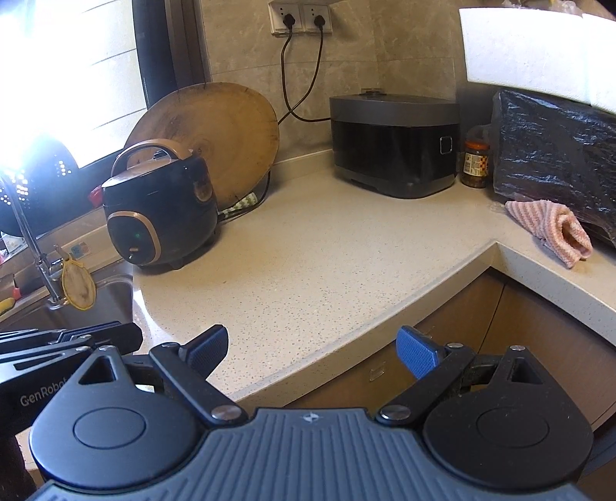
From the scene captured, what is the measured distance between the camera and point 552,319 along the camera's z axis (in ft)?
1.232

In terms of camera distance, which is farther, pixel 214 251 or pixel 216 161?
pixel 216 161

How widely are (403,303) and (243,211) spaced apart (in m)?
0.452

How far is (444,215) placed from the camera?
553 mm

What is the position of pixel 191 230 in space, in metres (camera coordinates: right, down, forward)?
(-0.208, -0.048, 0.477)

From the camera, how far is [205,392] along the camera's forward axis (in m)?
0.062

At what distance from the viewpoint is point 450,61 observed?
2.015 feet

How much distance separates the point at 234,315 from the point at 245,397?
13.6 centimetres

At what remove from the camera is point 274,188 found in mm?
800

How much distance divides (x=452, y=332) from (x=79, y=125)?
112.5cm

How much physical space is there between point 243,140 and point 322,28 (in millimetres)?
475

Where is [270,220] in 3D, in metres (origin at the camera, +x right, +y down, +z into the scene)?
(-0.086, -0.082, 0.624)

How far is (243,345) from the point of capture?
0.339m

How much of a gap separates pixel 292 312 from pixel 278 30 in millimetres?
770

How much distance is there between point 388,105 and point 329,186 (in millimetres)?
287

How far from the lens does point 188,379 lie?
0.222ft

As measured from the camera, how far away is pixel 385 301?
14.63 inches

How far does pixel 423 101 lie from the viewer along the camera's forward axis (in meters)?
0.551

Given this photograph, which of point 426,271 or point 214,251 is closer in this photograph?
point 426,271

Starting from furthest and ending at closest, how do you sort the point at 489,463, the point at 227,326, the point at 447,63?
the point at 447,63 > the point at 227,326 > the point at 489,463

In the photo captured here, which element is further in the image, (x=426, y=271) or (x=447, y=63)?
(x=447, y=63)

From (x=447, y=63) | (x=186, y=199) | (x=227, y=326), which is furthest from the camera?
(x=447, y=63)

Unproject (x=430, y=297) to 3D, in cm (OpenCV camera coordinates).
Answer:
(17.0, 5.6, 38.0)
